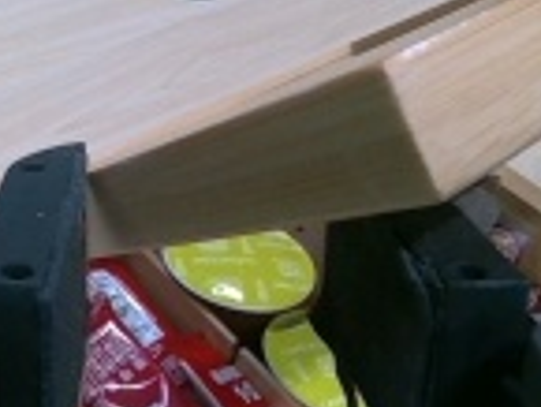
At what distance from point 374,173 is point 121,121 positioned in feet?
1.24

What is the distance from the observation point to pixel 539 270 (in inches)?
13.30

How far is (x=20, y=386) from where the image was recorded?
0.07 metres

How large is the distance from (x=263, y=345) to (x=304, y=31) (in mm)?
312

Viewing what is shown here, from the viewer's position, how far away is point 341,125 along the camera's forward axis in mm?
74

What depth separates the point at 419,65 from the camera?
71 mm

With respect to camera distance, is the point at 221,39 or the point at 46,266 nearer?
the point at 46,266

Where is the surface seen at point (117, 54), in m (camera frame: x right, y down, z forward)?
(-0.093, -0.090, 0.481)

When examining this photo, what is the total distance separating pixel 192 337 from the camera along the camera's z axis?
25.2cm

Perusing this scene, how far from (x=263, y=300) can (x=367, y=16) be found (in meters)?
0.34

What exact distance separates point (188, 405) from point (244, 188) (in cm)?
15.5

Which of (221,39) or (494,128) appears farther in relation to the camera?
(221,39)

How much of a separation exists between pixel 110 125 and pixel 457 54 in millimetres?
375

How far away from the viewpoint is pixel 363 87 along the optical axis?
7.0 cm

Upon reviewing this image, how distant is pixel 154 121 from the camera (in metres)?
0.44

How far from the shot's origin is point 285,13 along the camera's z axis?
54.5 cm

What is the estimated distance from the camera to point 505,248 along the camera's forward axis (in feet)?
1.08

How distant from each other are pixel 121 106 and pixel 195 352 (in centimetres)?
23.2

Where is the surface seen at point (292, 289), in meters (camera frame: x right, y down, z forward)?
(0.006, 0.028, 0.274)

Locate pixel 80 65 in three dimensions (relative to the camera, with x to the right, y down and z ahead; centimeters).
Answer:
(-11.3, -8.2, 46.7)
